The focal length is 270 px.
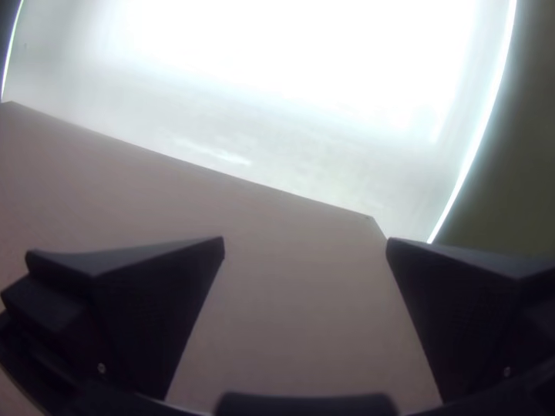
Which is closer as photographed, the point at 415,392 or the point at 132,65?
the point at 415,392

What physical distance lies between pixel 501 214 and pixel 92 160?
0.99 meters

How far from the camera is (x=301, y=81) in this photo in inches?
22.51

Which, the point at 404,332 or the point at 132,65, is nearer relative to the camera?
the point at 404,332

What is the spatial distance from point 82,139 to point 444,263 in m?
0.65

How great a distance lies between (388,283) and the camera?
368mm

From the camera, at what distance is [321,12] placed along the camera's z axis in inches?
19.48

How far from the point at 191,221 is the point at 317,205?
0.29m

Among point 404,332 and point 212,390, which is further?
point 404,332

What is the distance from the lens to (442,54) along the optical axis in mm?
510

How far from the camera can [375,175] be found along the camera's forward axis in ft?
2.18

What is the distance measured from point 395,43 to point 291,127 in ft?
1.13

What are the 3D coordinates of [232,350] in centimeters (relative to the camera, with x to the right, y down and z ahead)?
(-4.3, 12.8, 21.2)

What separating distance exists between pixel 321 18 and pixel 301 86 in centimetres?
18.0

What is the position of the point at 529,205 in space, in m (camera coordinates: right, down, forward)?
(0.657, 0.019, 0.460)

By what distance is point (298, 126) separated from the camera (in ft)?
2.03

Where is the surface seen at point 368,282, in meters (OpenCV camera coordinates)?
(0.127, 0.110, 0.358)

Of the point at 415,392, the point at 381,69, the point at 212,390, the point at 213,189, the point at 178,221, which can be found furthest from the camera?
the point at 381,69

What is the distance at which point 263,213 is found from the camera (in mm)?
459

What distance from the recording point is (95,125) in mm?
632

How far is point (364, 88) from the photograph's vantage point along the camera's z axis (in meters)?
0.57

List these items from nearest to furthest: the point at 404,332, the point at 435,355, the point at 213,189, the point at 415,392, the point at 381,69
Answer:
the point at 435,355, the point at 415,392, the point at 404,332, the point at 213,189, the point at 381,69

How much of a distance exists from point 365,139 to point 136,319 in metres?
0.65
